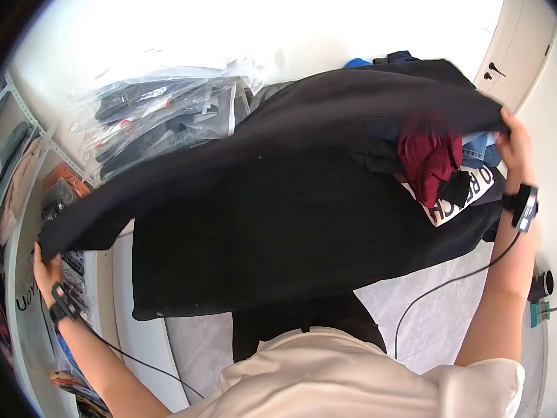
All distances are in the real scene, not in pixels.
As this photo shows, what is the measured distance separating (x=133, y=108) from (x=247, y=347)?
24.45 inches

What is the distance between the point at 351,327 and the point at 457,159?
500 millimetres

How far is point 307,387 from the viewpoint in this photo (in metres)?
0.18

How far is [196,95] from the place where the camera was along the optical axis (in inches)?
13.60

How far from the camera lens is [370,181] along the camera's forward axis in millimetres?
477

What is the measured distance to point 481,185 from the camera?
1.216ft

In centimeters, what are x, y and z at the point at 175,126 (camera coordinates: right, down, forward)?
(-20.6, -16.2, 36.4)

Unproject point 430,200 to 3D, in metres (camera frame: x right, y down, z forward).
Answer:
(0.331, -0.023, 0.383)

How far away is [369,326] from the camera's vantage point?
1.665 ft

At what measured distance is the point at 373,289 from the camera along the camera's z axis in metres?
1.03

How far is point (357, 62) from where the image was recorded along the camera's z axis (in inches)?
22.12

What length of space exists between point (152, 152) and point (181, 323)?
3.402 ft

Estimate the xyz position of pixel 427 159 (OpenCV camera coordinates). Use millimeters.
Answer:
(331, -115, 386)

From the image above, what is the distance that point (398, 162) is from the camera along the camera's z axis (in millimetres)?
475

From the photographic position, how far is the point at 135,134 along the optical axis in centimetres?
34.6

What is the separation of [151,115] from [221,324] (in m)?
1.07
